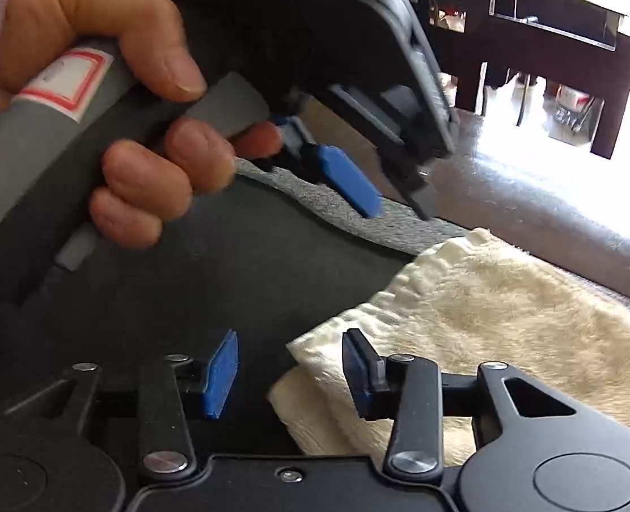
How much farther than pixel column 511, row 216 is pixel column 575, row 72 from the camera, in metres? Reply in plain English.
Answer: Seen from the camera, pixel column 575, row 72 lies further off than pixel column 511, row 216 by about 0.378 metres.
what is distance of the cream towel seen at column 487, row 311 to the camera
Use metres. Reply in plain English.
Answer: The image puts the cream towel seen at column 487, row 311 at a depth of 0.212 metres.
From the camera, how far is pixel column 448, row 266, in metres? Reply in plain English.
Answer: Pixel column 448, row 266 appears at a camera distance of 0.233 metres.
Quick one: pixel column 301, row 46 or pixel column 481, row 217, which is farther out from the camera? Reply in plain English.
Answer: Comparing how far pixel column 481, row 217 and pixel column 301, row 46 are from the camera, the farther is pixel column 481, row 217.
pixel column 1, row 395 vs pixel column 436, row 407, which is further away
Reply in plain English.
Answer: Measured from the camera, the farther of pixel column 1, row 395 and pixel column 436, row 407 is pixel column 1, row 395.
